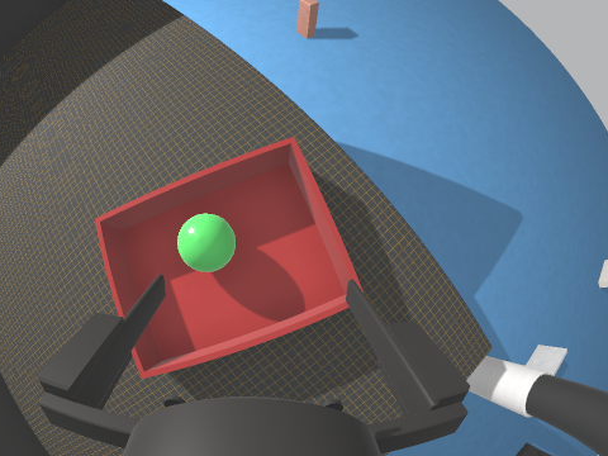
| d(the ball at (207, 242), the bin at (260, 269)) | 0.09 metres |
| d(pixel (544, 243), pixel (570, 200)) | 0.67 metres |
| d(pixel (521, 400), pixel (383, 398)) | 0.29 metres |
| d(pixel (304, 294), pixel (492, 421)) | 1.88 metres |
| lens-to-bin at (260, 269) distance | 0.33 metres |
| lens-to-ball at (207, 242) distance | 0.27 metres |
| range to pixel (304, 294) | 0.33 metres |
| farther from camera (pixel (521, 400) vs pixel (492, 421)) | pixel (492, 421) |
